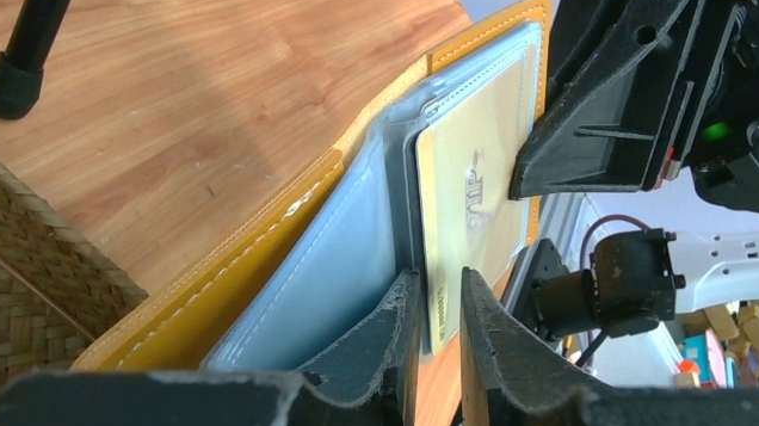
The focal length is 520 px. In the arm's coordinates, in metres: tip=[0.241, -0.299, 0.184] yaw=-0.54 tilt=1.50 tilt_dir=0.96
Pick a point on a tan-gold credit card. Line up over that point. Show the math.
Tan-gold credit card: pixel (474, 223)
Going straight down, the gripper lands at: (169, 383)
Error right in the image ≈ 0.006 m
Error up in the image ≈ 0.019 m
Image right, in the arm's axes = (cos(yaw), sin(yaw)) = (cos(-0.54), sin(-0.54)) = (0.858, -0.514)
Image up, in the arm's axes = (-sin(yaw), cos(yaw)) = (0.514, 0.858)
Move = error right × image right + error up × image up = 0.006 × (0.858, -0.514) + 0.019 × (0.514, 0.858) = (0.015, 0.013) m
New position = tip + move = (0.241, -0.299) + (0.015, 0.013) = (0.256, -0.286) m
Distance to move = √(0.015² + 0.013²) = 0.01985 m
Lined up before moving (within 0.02 m)? 0.01985 < 0.02, so yes
